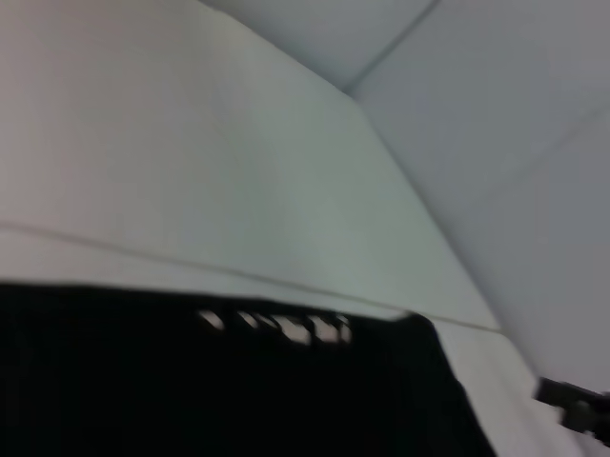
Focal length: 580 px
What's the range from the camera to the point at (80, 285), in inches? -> approximately 13.5 inches
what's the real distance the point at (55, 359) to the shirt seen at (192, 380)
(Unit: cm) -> approximately 8.3 centimeters
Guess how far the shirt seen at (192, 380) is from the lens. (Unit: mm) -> approximately 340 millimeters
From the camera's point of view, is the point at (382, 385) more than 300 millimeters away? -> yep
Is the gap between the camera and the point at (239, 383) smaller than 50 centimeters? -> yep
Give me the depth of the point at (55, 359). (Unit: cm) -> approximately 28.4 centimeters
